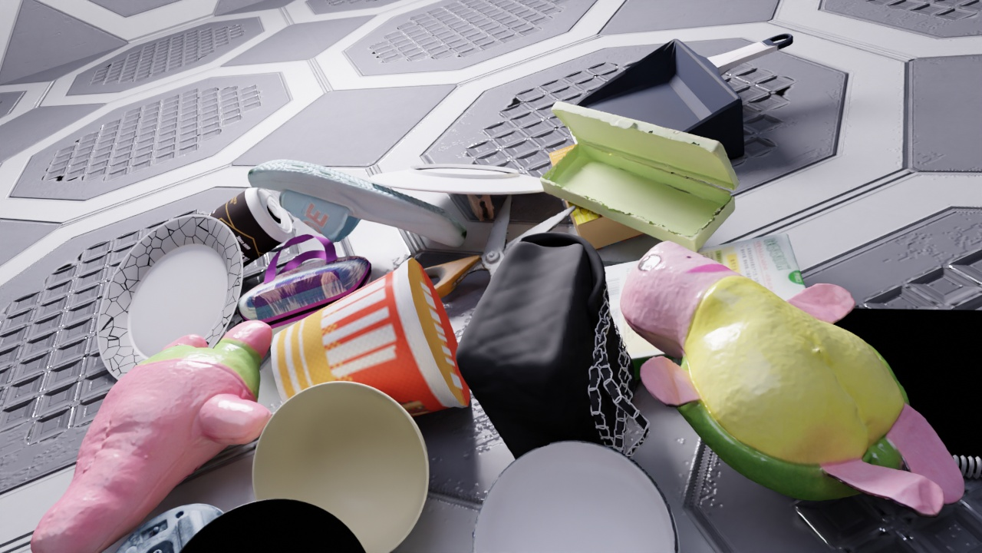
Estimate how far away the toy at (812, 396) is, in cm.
44.1
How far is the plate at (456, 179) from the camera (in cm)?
79.1
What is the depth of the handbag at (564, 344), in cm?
46.0
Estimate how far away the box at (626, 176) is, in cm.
65.6
